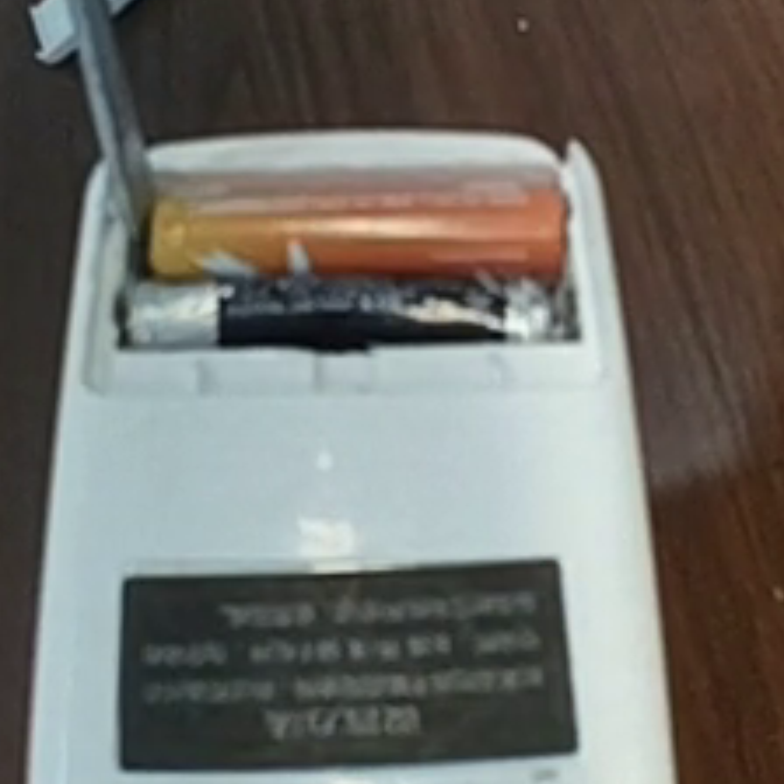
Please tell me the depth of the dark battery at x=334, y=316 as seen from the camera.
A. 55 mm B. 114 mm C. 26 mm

B

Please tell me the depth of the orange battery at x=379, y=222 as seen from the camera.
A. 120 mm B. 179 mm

A

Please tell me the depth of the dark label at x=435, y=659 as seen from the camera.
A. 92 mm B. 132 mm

A

